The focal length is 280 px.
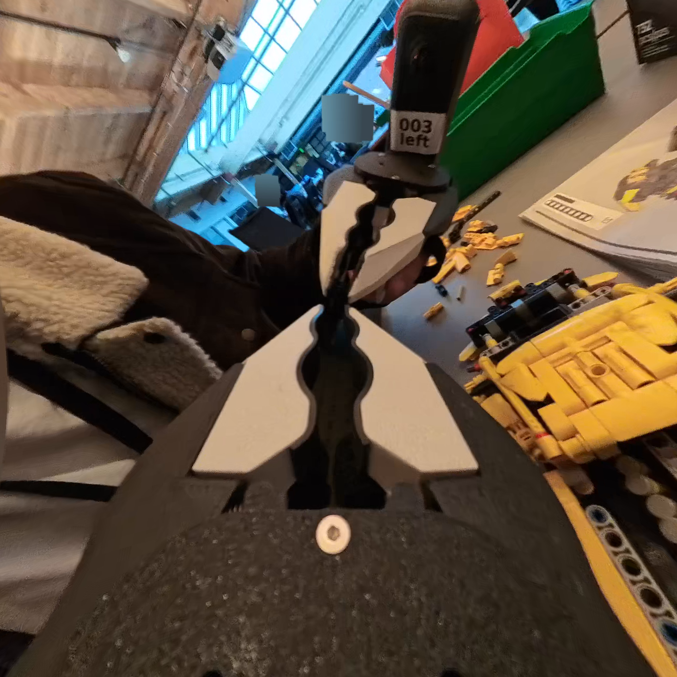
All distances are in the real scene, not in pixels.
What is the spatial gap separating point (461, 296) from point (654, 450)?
9.43 inches

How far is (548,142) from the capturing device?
40.9 centimetres

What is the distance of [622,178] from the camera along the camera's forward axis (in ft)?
0.859

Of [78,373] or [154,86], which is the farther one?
[154,86]

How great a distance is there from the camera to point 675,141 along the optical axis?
246 mm

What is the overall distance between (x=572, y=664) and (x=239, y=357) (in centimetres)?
32.1

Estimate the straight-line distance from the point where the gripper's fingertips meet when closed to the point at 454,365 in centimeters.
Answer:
16.7

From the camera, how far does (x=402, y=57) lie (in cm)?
17.5

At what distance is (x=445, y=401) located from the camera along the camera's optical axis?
0.081 m

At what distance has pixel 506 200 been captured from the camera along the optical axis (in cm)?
39.1

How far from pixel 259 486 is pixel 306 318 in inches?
2.82

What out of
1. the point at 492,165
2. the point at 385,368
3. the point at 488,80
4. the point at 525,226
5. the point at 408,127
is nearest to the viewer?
the point at 385,368

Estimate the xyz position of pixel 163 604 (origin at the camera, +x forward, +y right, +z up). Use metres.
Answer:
(0.042, -0.026, -0.039)

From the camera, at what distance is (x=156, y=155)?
4512 mm

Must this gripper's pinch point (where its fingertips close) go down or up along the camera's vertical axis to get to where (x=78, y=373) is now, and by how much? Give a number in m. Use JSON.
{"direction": "down", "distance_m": 0.046}

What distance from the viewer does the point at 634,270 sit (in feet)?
0.675

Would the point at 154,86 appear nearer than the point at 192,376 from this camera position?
No

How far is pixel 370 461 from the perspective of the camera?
0.071 meters

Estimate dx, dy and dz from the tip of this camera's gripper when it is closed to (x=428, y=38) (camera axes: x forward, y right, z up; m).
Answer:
(0.010, 0.052, 0.156)

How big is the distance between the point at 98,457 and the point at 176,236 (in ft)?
0.793

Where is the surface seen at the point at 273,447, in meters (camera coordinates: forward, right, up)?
(0.068, -0.016, -0.026)

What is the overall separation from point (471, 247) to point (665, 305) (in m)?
0.260

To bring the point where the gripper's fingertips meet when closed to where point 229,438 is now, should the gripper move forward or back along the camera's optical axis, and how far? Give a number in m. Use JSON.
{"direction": "back", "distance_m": 0.081}

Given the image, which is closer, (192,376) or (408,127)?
(408,127)

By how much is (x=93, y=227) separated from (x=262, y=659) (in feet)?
1.228

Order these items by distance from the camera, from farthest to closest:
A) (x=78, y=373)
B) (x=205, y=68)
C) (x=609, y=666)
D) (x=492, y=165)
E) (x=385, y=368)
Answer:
1. (x=205, y=68)
2. (x=492, y=165)
3. (x=78, y=373)
4. (x=385, y=368)
5. (x=609, y=666)

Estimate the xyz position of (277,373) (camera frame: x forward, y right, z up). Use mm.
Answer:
(91, -19, -11)
